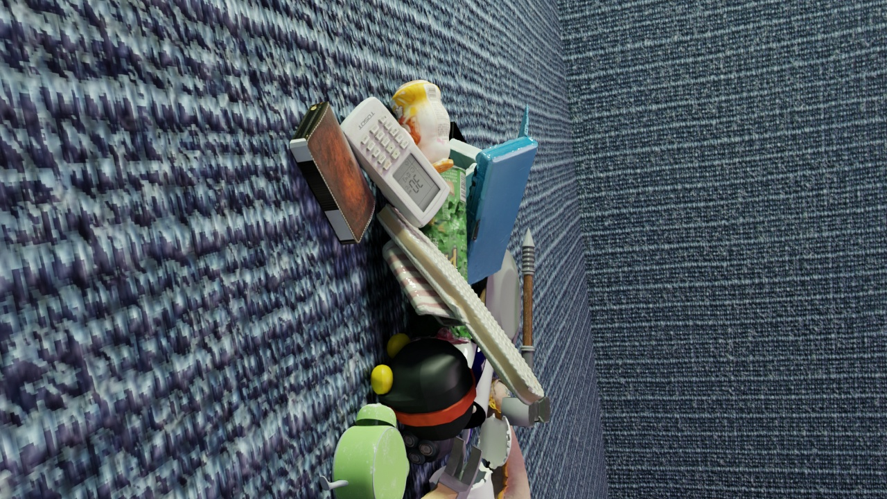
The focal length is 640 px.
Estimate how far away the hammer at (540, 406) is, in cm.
104.0
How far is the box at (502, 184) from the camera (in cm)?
89.3
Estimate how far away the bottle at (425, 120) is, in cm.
76.1
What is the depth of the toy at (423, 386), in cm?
67.7
